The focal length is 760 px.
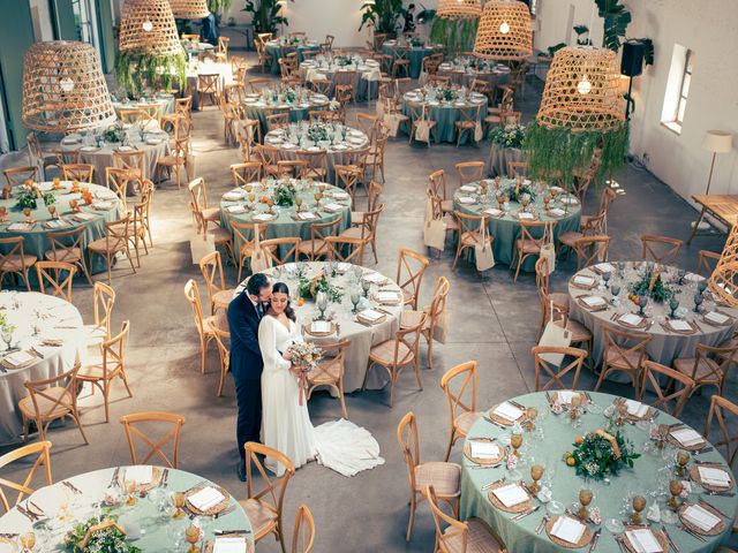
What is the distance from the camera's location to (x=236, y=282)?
1076cm

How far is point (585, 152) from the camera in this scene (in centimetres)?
700

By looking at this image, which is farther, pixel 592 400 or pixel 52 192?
pixel 52 192

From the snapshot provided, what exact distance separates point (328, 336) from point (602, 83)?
3602mm

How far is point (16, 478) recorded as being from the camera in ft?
23.1

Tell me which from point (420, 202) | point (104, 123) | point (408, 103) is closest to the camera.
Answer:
point (104, 123)

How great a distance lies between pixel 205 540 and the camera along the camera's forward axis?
207 inches

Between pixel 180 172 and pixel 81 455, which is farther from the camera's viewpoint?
pixel 180 172

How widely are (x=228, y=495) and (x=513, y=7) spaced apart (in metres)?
6.21

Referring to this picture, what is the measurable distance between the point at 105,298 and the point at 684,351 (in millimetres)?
7199

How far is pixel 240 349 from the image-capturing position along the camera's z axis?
21.8 feet

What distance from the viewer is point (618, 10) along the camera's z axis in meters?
15.6

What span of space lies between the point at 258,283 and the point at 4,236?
544cm

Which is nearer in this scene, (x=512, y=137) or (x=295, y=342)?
(x=295, y=342)

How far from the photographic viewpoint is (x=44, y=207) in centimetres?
1087

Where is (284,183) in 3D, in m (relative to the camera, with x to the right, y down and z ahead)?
(-1.29, -1.41, 11.58)

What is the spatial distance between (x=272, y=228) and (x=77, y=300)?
2779 mm

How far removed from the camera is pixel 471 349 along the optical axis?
929cm

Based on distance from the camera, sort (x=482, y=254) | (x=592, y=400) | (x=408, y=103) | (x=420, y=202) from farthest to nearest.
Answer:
1. (x=408, y=103)
2. (x=420, y=202)
3. (x=482, y=254)
4. (x=592, y=400)

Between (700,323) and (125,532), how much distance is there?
6.34 metres

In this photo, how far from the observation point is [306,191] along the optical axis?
11.6m

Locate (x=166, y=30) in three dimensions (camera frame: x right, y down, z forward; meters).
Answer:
(-2.47, -3.00, 9.28)

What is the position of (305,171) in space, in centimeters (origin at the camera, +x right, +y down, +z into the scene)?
(-108, -179, 1288)
